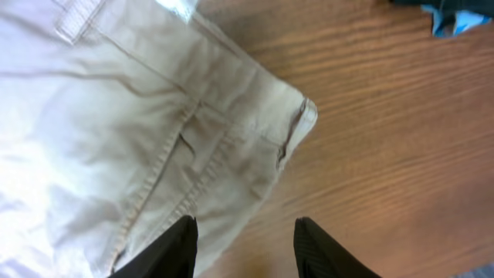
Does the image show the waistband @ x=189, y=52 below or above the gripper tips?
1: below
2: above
2: above
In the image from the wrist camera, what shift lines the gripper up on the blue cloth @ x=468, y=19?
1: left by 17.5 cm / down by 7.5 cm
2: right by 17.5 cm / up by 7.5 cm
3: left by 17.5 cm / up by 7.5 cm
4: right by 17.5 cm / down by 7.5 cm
2: right by 17.5 cm / up by 7.5 cm
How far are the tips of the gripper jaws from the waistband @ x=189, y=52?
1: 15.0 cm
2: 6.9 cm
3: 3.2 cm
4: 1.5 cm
1: 15.0 cm
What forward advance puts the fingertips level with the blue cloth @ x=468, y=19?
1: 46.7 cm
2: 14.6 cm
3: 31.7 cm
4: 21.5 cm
2: 14.6 cm
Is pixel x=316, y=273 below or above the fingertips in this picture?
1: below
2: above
1: below
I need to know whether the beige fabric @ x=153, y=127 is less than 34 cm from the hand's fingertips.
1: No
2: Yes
2: Yes
